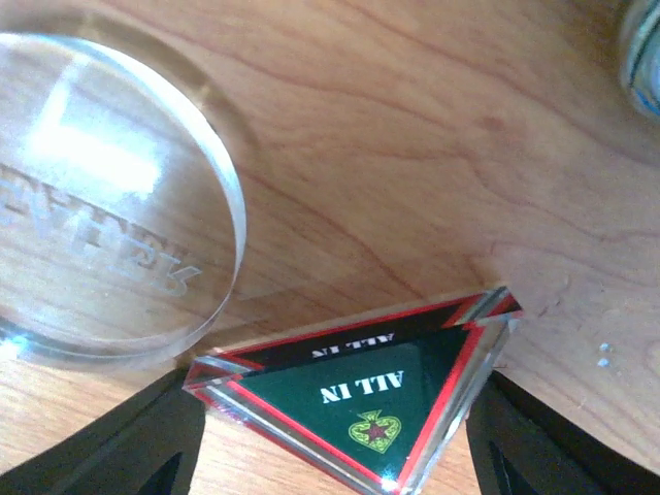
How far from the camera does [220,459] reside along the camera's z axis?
0.11m

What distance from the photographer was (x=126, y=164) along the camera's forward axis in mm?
71

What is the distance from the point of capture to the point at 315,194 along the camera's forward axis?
0.244 ft

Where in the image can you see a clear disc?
[103,237]

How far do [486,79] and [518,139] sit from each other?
0.040 ft

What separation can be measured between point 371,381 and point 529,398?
28mm

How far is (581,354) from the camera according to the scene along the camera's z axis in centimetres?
9.3

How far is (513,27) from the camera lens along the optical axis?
0.205ft

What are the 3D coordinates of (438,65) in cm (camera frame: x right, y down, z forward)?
(1.7, -2.9, 6.5)

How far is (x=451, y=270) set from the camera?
8.2 centimetres

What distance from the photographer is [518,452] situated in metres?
0.07

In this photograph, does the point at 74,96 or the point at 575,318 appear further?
the point at 575,318

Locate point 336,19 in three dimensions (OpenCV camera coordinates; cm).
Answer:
(0.1, -3.5, 6.2)

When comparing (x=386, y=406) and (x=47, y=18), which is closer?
(x=47, y=18)

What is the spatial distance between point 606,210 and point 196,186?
0.08m

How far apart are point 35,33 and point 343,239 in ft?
0.20

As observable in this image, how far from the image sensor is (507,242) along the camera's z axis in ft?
0.26

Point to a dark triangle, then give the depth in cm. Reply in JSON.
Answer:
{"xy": [361, 397], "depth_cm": 8.1}
